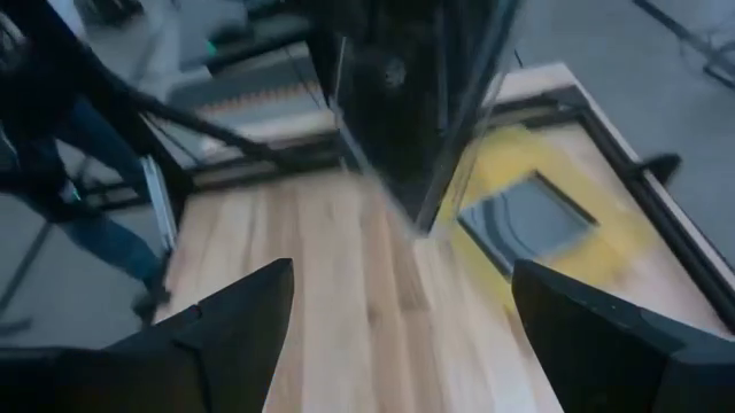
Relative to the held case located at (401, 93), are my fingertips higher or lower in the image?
lower
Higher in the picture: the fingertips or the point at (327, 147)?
the point at (327, 147)
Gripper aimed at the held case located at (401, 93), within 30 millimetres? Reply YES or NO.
NO
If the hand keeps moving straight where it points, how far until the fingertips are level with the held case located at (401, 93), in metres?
0.112
